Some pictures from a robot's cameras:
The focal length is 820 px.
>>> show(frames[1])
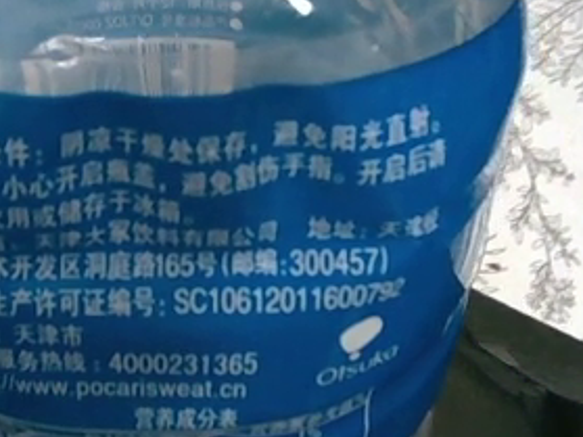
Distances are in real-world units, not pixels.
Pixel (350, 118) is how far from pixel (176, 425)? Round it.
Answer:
3 cm
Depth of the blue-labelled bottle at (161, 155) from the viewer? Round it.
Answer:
5 cm
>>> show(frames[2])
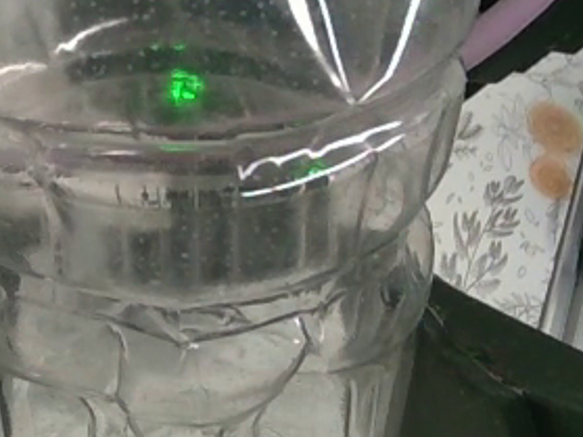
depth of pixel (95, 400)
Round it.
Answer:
7 cm
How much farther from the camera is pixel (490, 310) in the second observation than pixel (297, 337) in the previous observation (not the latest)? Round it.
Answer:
4 cm
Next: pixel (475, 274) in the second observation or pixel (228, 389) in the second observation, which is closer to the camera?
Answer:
Pixel (228, 389) in the second observation
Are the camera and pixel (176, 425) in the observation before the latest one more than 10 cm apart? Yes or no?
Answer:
No
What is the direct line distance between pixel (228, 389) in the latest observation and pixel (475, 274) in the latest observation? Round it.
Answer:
43 cm
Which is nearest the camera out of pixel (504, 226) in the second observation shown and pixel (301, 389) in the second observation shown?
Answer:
Pixel (301, 389) in the second observation shown
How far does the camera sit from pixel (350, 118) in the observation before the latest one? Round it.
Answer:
6 cm
